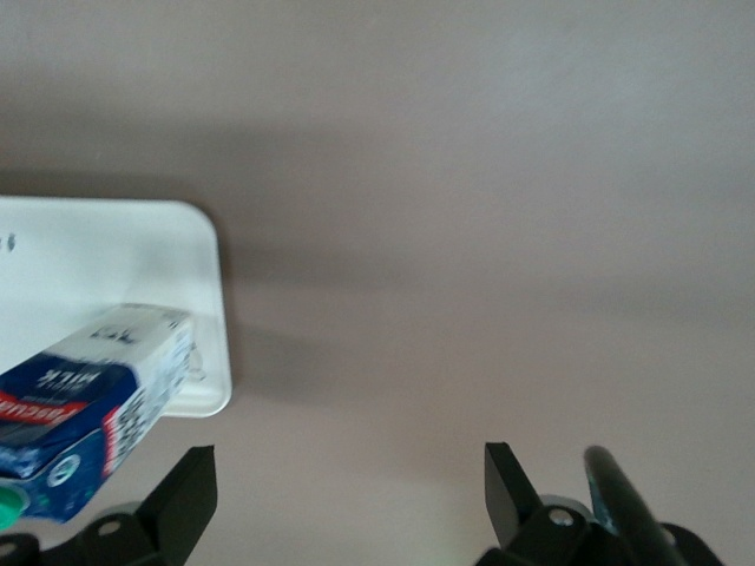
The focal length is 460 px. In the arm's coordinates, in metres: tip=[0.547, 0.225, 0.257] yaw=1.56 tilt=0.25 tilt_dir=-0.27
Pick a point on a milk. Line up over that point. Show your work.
Milk: at (96, 413)
Spot straight below the gripper: (383, 251)
Offset right in the picture: about -0.174 m
Offset up in the picture: about -0.060 m
Picture right, in the arm's axes = (cos(yaw), sin(yaw)) = (cos(1.56), sin(1.56)) = (0.011, 1.000)
Picture up, in the arm's axes = (-sin(yaw), cos(yaw)) = (-1.000, 0.011)
Move = offset right * picture right + offset up * picture up = -0.174 * (0.011, 1.000) + (-0.060) * (-1.000, 0.011) = (0.058, -0.175) m
Goal = tip + move = (0.547, 0.225) + (0.058, -0.175) = (0.605, 0.050) m
Length of the move = sqrt(0.058^2 + (-0.175)^2) = 0.184 m
Lined up before the move (within 0.02 m)? 0.184 >= 0.02, so no
